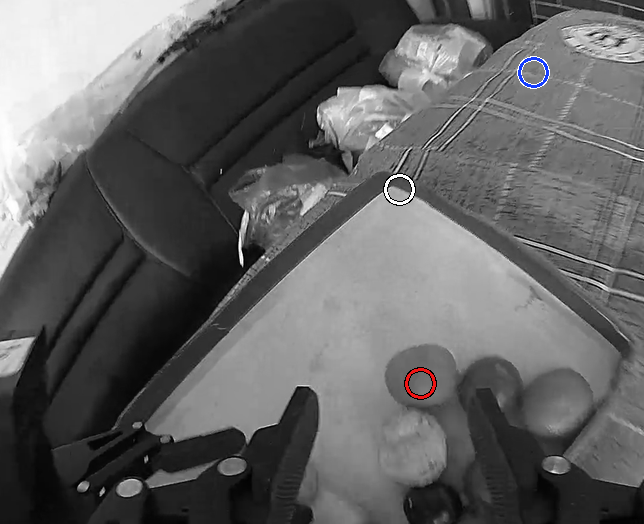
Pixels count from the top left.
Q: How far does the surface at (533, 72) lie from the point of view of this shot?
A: approx. 29.8 centimeters
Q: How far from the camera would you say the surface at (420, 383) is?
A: approx. 15.6 centimeters
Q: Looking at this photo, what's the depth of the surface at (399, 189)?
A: approx. 24.5 centimeters
